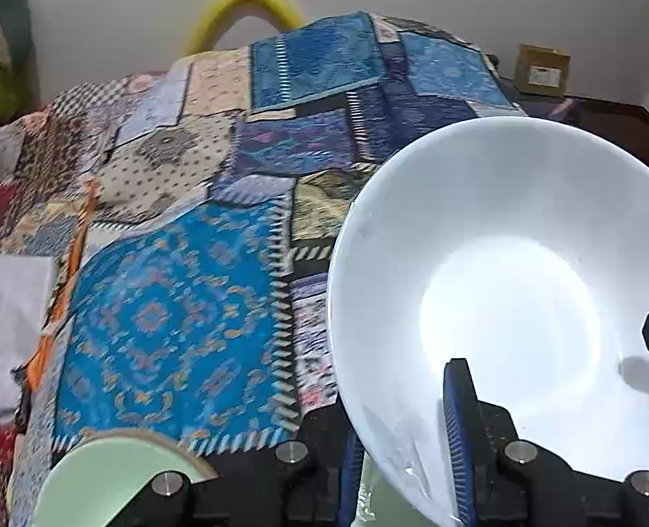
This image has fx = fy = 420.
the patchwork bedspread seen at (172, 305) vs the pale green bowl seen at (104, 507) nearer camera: the pale green bowl
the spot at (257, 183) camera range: 452 mm
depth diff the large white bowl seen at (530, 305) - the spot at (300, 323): -202 mm
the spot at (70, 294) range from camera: 404 mm
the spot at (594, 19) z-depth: 1368 mm
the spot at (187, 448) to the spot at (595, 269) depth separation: 140 mm
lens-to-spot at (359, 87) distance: 690 mm
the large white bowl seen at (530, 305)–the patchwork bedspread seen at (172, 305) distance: 314 mm
